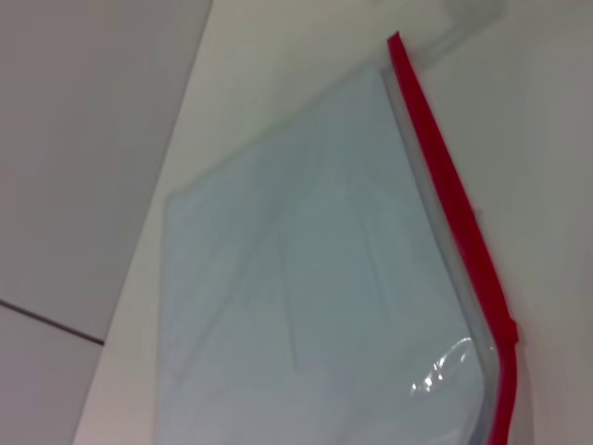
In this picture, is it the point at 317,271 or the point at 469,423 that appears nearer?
the point at 469,423

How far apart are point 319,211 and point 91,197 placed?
0.800ft

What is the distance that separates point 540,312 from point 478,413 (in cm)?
5.2

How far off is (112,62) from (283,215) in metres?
0.29

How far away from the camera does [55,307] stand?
1.538 ft

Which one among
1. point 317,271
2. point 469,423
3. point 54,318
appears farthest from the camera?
point 54,318

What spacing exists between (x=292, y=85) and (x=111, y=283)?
23.9cm

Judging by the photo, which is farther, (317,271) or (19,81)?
(19,81)

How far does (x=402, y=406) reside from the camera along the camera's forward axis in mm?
275

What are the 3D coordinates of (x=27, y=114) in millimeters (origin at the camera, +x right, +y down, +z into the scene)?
(-224, -94, 485)

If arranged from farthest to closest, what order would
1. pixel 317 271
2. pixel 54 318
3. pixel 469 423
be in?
pixel 54 318
pixel 317 271
pixel 469 423

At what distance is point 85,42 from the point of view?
55.0 cm

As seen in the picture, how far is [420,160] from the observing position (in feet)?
1.13

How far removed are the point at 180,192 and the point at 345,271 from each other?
23.5cm

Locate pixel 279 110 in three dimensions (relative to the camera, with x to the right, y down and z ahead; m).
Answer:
(-0.009, -0.096, 0.476)

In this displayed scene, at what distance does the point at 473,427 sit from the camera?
249 millimetres

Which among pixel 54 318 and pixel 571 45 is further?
pixel 54 318

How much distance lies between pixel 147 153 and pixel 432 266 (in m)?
0.37

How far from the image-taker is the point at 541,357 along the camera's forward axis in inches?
9.48

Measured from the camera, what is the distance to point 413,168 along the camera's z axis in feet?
1.13

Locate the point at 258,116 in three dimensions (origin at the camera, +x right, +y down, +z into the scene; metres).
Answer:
(-0.028, -0.095, 0.494)

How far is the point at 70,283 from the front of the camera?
484 millimetres

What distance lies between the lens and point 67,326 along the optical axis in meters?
0.47
